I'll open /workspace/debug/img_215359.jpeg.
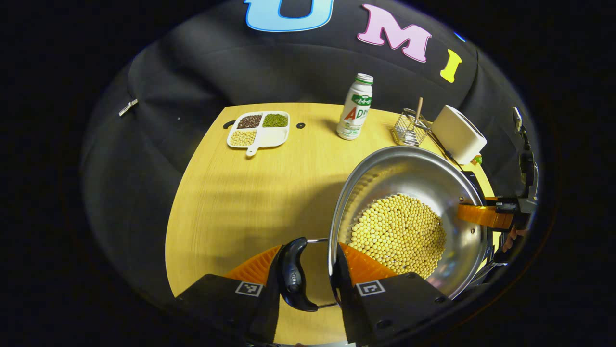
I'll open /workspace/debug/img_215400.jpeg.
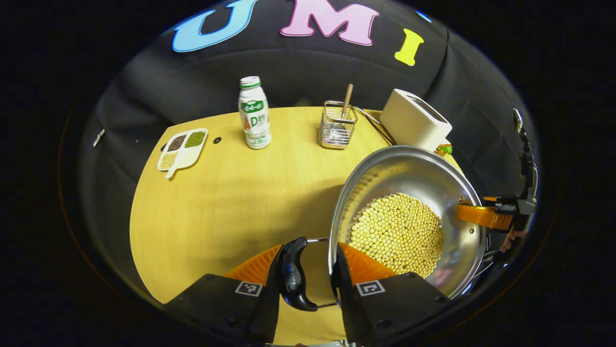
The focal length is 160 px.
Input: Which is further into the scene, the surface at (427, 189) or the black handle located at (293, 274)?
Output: Of the surface at (427, 189) and the black handle located at (293, 274), the one sitting further away is the surface at (427, 189).
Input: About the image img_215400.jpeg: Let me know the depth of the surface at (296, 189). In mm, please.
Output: The camera sees the surface at (296, 189) at a depth of 313 mm.
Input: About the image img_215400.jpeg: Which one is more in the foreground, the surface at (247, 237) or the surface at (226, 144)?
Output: Comparing the surface at (247, 237) and the surface at (226, 144), the smaller distance from the camera belongs to the surface at (247, 237).
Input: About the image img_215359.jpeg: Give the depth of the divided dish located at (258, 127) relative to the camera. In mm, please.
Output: The camera depth at the divided dish located at (258, 127) is 367 mm.
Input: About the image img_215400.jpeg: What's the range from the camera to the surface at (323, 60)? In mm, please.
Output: The distance from the camera to the surface at (323, 60) is 402 mm.
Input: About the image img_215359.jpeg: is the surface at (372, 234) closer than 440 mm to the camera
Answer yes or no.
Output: yes
